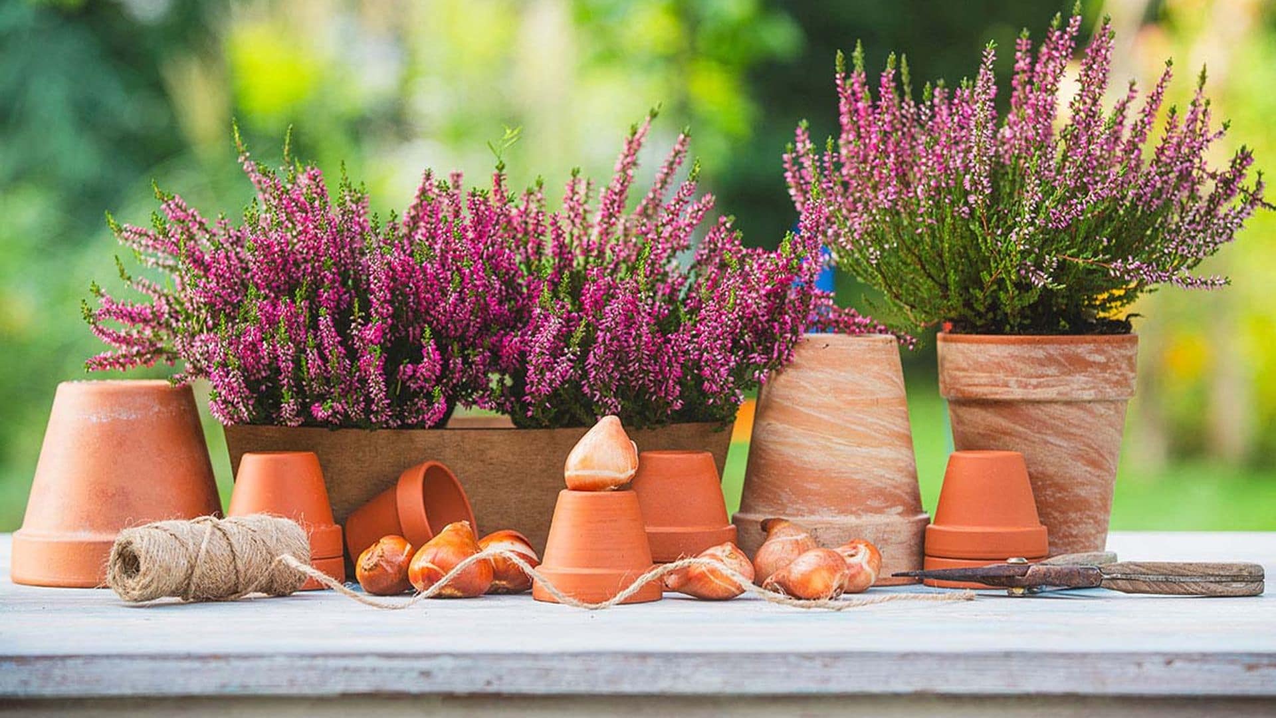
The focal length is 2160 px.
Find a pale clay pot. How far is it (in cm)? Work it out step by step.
Location: (836, 451)
Edge pixels: (818, 334), (879, 584)
Size in the image = sqrt((879 - 818)^2 + (584 - 334)^2) = 257 px
Real size ≈ 15.1 cm
Distance = focal length * real size / size in the image = 2160 * 15.1 / 257 = 126.9 cm
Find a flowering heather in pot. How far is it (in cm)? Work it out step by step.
Location: (1019, 195)
Edge pixels: (789, 183), (1263, 202)
Size in the image = sqrt((1263 - 789)^2 + (202 - 183)^2) = 474 px
Real size ≈ 28.3 cm
Distance = focal length * real size / size in the image = 2160 * 28.3 / 474 = 129.0 cm
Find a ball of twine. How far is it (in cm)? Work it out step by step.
Location: (208, 557)
Edge pixels: (109, 565), (308, 552)
Size in the image = sqrt((308 - 109)^2 + (565 - 552)^2) = 199 px
Real size ≈ 10.6 cm
Distance = focal length * real size / size in the image = 2160 * 10.6 / 199 = 115.1 cm
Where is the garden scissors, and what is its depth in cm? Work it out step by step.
Location: (1108, 575)
Edge pixels: (896, 575), (1261, 578)
Size in the image = sqrt((1261 - 896)^2 + (578 - 575)^2) = 365 px
Real size ≈ 20.0 cm
Distance = focal length * real size / size in the image = 2160 * 20.0 / 365 = 118.4 cm
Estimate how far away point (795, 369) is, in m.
1.273
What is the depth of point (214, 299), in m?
1.258
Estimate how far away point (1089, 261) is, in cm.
123.3
